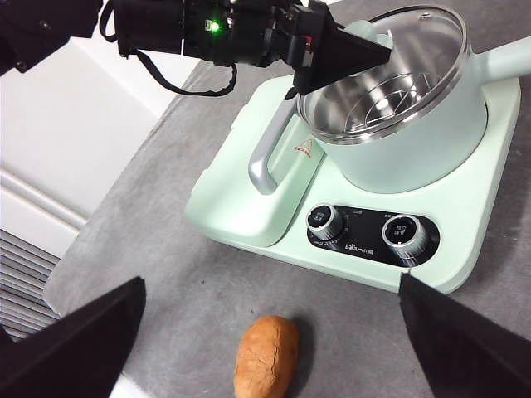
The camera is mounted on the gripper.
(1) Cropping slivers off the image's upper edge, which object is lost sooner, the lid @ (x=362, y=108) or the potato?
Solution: the lid
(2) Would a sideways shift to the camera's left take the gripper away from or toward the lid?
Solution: away from
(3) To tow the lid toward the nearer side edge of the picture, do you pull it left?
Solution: no
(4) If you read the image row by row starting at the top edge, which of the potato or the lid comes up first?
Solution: the lid
